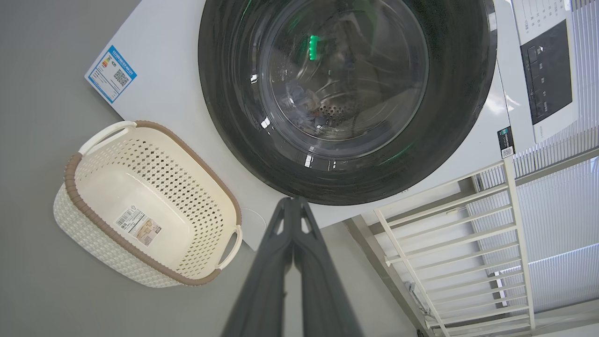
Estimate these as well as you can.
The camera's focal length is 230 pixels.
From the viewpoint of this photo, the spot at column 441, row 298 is 165.2 centimetres away.
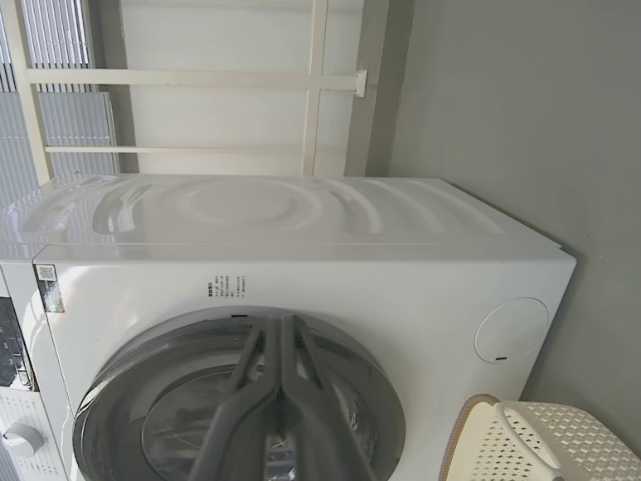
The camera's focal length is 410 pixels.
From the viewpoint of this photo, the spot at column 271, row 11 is 110.6 centimetres away.
